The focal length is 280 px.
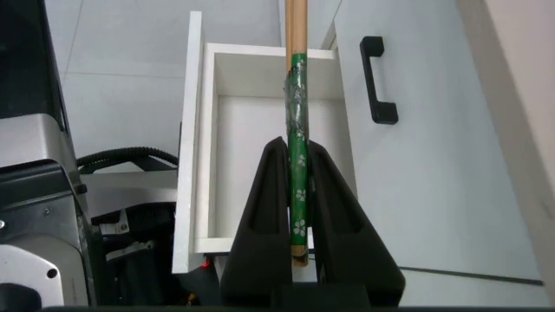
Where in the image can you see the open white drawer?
[192,130]

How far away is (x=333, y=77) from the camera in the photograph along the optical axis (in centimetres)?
41.1

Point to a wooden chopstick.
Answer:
[296,82]
